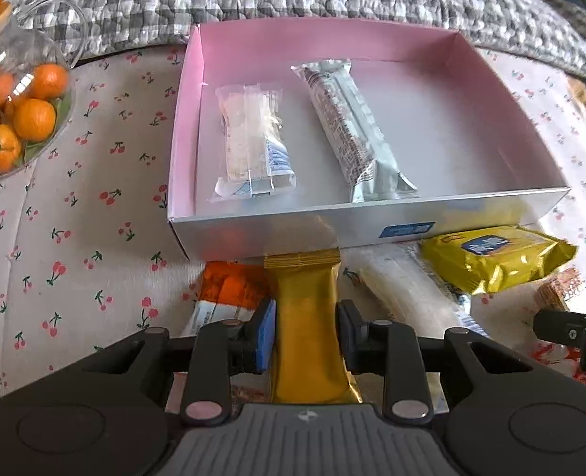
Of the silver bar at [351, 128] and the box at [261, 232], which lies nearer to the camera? box
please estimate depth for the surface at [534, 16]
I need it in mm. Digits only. 305
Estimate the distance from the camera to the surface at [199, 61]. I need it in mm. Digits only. 252
